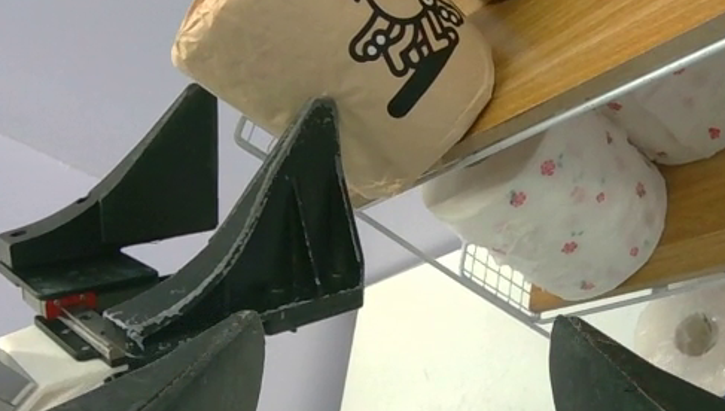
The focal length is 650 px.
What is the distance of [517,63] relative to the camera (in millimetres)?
290

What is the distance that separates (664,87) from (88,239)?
0.996 feet

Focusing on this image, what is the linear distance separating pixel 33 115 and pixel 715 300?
2.728 feet

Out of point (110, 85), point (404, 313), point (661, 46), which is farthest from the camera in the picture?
point (404, 313)

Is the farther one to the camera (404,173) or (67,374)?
(404,173)

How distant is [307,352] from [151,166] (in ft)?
2.619

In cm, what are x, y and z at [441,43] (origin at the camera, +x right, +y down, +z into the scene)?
(3.4, -6.8, 27.5)

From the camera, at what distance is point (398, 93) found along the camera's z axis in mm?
272

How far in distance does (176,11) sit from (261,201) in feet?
1.807

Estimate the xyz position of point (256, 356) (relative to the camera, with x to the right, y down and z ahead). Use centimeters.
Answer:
(-2.3, 3.3, 14.2)

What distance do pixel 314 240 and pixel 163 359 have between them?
0.156 m

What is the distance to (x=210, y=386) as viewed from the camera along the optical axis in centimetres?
11.0

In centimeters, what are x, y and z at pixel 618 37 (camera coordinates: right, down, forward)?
(9.8, -6.4, 24.2)

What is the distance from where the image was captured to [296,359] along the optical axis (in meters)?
1.060

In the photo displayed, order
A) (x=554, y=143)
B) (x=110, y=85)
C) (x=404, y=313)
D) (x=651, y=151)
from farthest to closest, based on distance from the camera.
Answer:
(x=404, y=313) → (x=110, y=85) → (x=651, y=151) → (x=554, y=143)

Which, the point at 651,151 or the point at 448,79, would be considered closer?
the point at 448,79

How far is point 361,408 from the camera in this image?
0.966 meters

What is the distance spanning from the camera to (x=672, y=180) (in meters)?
0.391

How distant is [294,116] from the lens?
0.277 m

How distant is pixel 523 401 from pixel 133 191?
1.816 ft

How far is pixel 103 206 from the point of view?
0.310 metres

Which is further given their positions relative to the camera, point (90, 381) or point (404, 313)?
point (404, 313)

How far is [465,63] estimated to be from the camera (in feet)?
0.919
